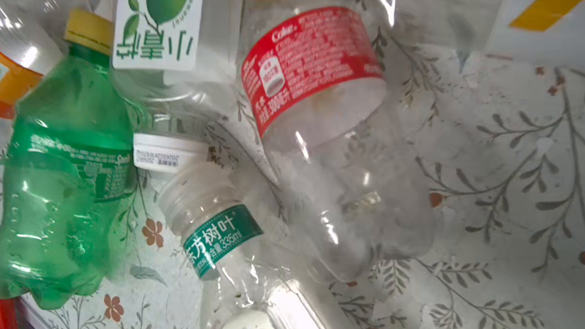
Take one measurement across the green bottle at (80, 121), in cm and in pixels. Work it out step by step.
Physical size ≈ 15.8 cm
Opposite edges: (42, 309), (102, 18)
Apparent size = sqrt((102 - 42)^2 + (309 - 18)^2) = 297 px
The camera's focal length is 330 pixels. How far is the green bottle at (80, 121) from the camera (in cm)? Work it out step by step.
Distance = focal length * physical size / apparent size = 330 * 15.8 / 297 = 17.6 cm
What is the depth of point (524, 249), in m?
0.166
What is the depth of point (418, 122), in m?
0.176
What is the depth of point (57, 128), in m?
0.175
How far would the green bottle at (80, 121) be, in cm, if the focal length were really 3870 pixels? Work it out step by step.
Distance = focal length * physical size / apparent size = 3870 * 15.8 / 297 = 205.9 cm
